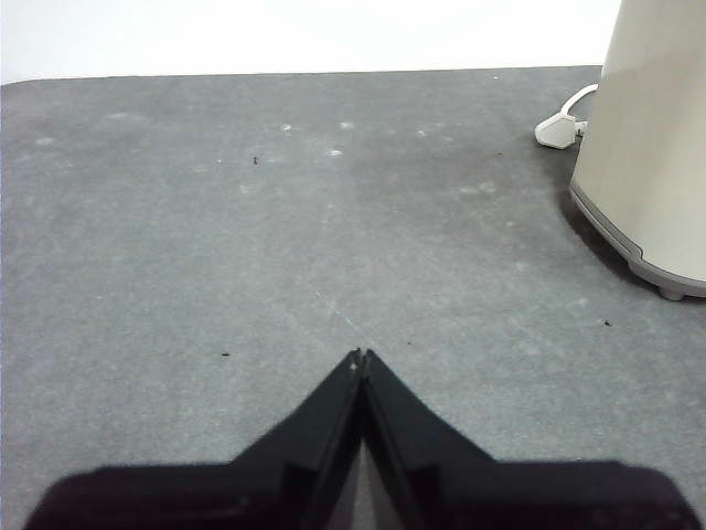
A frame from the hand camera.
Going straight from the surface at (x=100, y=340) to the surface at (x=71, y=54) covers 21.1 inches.
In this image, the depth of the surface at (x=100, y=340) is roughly 11.1 inches.
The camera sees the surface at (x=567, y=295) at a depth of 12.4 inches.
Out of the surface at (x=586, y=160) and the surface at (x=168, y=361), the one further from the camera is the surface at (x=586, y=160).
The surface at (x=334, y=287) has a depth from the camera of 12.6 inches.
